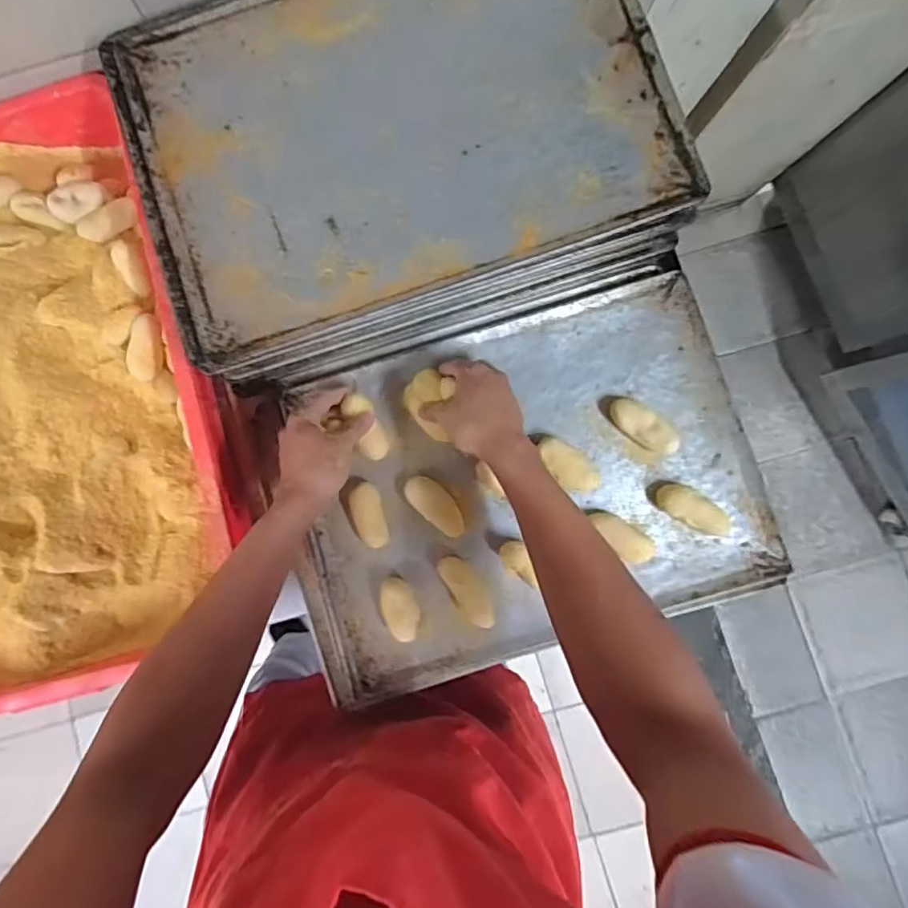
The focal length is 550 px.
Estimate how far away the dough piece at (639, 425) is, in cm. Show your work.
Opposite edges: (610, 401), (675, 452)
Real span ~ 8.5 cm
Apparent span = sqrt((675 - 610)**2 + (452 - 401)**2) = 83 px
Distance = focal length * real span / apparent span = 550 * 8.5 / 83 = 56.3 cm
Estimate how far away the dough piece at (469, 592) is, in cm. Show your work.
Opposite edges: (447, 556), (489, 629)
Real span ~ 8.6 cm
Apparent span = sqrt((489 - 447)**2 + (629 - 556)**2) = 84 px
Distance = focal length * real span / apparent span = 550 * 8.6 / 84 = 56.3 cm
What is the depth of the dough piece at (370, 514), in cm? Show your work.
Opposite edges: (359, 481), (374, 549)
Real span ~ 7.4 cm
Apparent span = sqrt((374 - 359)**2 + (549 - 481)**2) = 70 px
Distance = focal length * real span / apparent span = 550 * 7.4 / 70 = 58.1 cm
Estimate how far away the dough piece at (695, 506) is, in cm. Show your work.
Opposite edges: (651, 486), (731, 532)
Real span ~ 9.4 cm
Apparent span = sqrt((731 - 651)**2 + (532 - 486)**2) = 92 px
Distance = focal length * real span / apparent span = 550 * 9.4 / 92 = 56.2 cm
